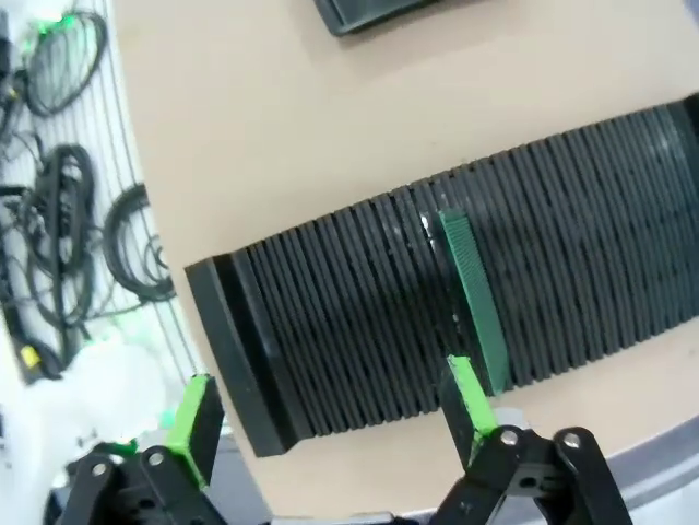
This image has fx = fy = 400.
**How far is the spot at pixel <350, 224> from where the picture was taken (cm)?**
30.0

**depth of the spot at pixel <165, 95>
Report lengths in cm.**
35.1

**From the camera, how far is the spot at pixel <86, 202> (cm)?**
54.4

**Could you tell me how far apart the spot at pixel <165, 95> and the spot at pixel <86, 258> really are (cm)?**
35.4

